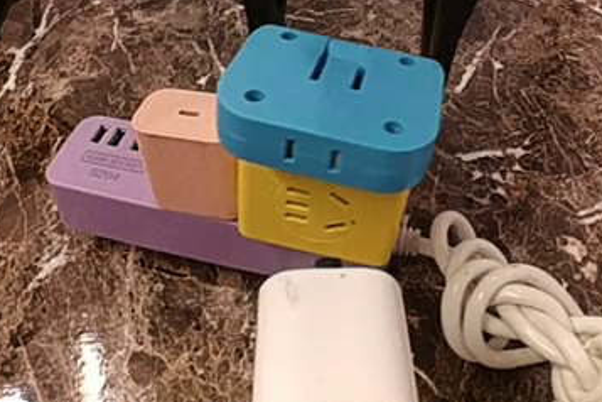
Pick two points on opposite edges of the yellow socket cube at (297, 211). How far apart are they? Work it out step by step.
Physical span ≈ 5.4 cm
Edge pixels: (238, 200), (399, 230)
Apparent span = √((399 - 238)² + (230 - 200)²) = 164 px
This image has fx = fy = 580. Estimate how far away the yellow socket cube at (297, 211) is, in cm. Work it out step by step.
Distance from the camera = focal length × physical span / apparent span = 580 × 5.4 / 164 = 19.1 cm
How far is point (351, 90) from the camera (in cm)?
16.9
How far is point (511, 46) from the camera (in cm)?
37.5
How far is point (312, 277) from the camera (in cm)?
9.8
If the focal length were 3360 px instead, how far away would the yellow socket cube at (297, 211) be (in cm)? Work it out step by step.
Distance from the camera = focal length × physical span / apparent span = 3360 × 5.4 / 164 = 110.6 cm
